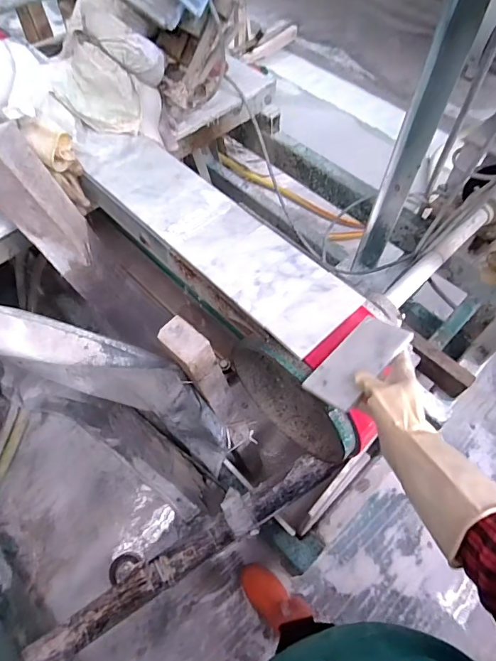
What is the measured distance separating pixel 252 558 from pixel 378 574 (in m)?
0.353

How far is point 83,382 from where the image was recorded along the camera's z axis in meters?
0.978

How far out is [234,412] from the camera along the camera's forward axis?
872 millimetres

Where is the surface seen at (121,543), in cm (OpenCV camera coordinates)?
(-35.9, 60.6, 119.9)

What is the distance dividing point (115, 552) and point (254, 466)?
1.491 feet

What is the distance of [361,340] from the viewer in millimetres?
595

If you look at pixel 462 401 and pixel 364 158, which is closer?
pixel 462 401

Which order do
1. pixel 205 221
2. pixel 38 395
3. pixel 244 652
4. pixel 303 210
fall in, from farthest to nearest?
pixel 303 210
pixel 38 395
pixel 244 652
pixel 205 221

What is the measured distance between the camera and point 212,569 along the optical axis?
3.791 feet

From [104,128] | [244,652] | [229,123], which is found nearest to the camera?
[104,128]

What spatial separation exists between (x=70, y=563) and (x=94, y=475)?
0.239 m

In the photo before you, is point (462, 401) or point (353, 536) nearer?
point (353, 536)

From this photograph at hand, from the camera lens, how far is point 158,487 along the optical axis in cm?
125.3

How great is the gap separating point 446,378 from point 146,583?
78.8 cm

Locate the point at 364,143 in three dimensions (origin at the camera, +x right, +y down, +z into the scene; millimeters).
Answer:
(585, -936, 2104)

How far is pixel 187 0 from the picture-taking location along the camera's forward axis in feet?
2.529

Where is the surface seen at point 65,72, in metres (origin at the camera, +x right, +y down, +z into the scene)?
(-0.352, -0.497, 0.809)

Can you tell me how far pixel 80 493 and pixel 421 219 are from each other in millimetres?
1261

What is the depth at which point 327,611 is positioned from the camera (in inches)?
43.86

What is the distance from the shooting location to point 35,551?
117.5cm

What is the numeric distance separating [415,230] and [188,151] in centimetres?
66.4

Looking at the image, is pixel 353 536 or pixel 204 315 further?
pixel 353 536

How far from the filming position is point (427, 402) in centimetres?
88.0
